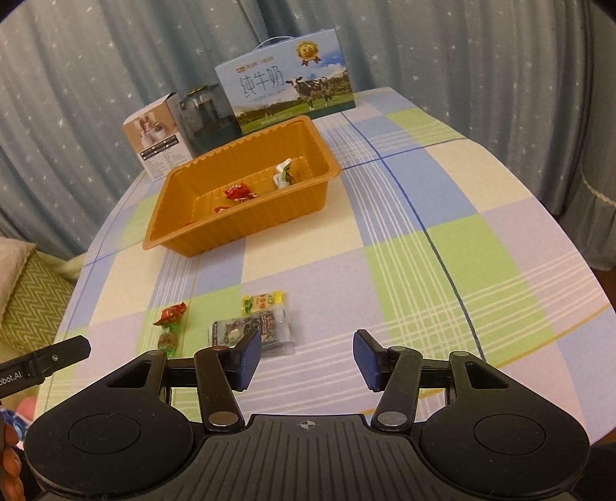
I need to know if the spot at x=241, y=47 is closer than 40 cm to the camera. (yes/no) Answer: no
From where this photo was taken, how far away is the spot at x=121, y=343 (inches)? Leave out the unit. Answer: 12.7
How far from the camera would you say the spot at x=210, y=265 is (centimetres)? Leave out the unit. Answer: 36.9
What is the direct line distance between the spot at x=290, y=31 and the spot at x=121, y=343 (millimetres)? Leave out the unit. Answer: 855
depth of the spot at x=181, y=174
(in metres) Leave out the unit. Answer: 0.467
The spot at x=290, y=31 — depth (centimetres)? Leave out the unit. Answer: 61.7
